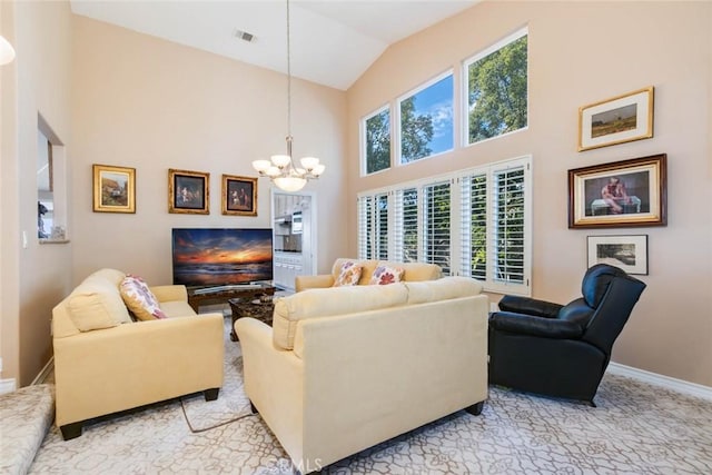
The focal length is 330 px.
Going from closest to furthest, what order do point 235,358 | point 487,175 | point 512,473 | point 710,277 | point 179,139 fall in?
1. point 512,473
2. point 710,277
3. point 235,358
4. point 487,175
5. point 179,139

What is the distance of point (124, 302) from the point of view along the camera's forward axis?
2.64 metres

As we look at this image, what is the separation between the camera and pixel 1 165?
2.36m

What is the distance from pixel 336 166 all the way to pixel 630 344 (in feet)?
17.0

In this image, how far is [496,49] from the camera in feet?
13.8

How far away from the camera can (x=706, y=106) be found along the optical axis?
2582 mm

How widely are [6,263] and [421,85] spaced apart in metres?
5.21

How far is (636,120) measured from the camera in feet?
9.64

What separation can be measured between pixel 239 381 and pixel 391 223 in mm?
3527

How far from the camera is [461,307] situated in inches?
85.7

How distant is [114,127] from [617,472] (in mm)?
6257

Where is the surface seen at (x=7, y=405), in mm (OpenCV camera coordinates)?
(-2261, 1089, 2146)

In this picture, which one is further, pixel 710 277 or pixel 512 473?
pixel 710 277

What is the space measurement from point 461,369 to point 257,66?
5.69 m

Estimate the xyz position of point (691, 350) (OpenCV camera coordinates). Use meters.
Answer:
(2.72, 0.92, 2.69)

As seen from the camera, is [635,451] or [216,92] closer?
[635,451]

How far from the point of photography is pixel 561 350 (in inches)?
95.3

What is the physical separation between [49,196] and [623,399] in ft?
22.0

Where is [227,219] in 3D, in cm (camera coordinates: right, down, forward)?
(-212, -29, 545)

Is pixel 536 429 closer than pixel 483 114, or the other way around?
pixel 536 429

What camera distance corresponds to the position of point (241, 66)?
18.2 ft

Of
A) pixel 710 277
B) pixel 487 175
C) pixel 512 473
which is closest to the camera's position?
pixel 512 473

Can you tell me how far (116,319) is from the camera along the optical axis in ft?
7.22
